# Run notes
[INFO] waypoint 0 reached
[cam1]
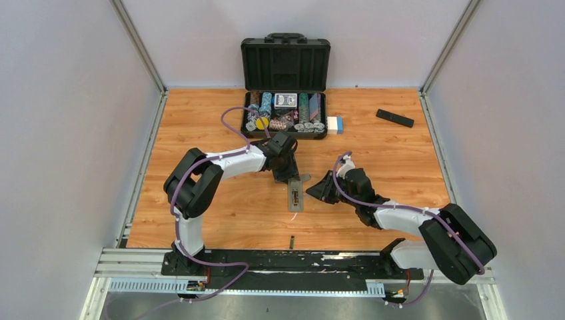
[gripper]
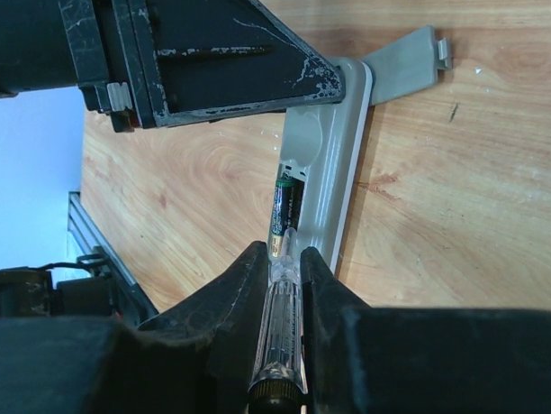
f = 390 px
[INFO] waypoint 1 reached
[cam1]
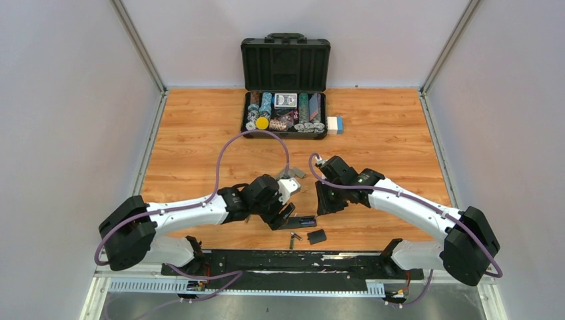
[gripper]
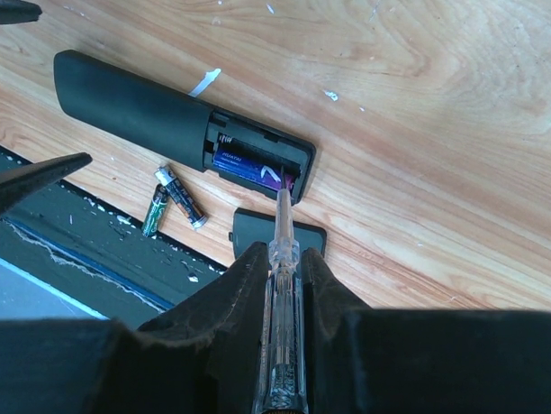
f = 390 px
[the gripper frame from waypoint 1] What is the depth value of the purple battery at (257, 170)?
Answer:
about 7.9 inches
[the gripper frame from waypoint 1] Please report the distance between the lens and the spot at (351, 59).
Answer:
about 6.7 inches
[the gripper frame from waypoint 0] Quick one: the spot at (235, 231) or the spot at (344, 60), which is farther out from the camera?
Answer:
the spot at (235, 231)
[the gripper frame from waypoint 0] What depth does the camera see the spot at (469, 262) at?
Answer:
about 5.8 inches
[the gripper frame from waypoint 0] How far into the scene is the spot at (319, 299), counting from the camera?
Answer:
about 3.5 inches
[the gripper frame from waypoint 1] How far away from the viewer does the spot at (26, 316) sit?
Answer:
about 15.8 inches
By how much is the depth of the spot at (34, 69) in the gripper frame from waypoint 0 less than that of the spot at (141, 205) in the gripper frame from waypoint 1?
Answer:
4.7 inches
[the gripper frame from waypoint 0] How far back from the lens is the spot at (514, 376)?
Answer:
about 1.2 inches
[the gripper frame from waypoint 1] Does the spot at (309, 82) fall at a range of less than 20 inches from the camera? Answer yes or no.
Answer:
yes
